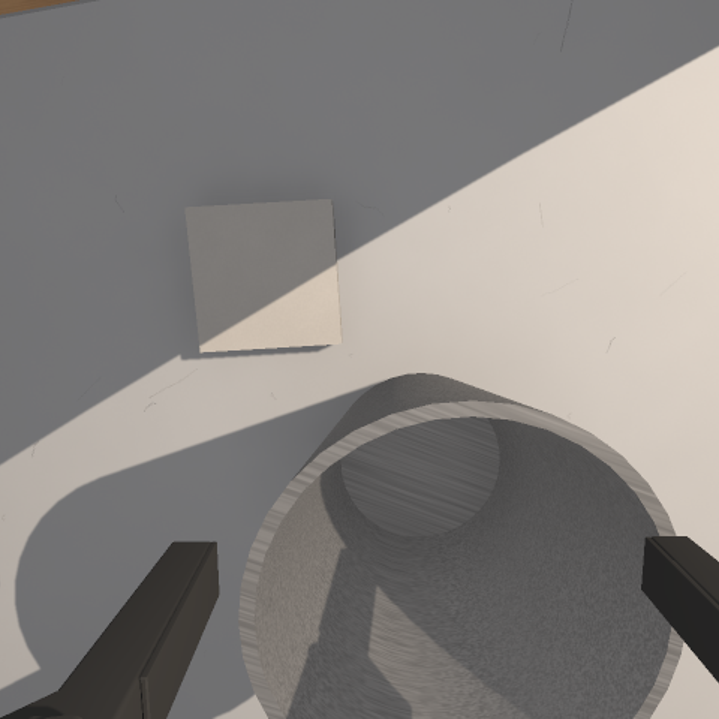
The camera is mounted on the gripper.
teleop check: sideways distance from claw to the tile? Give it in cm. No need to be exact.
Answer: Just about 4 centimetres left.
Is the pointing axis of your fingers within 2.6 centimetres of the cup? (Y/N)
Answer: N
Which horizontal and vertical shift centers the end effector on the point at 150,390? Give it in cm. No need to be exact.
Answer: Needs 9 centimetres left and 1 centimetre up to point at the point at 150,390.
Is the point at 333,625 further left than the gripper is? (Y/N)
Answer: Y
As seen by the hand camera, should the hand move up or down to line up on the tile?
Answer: It's up.
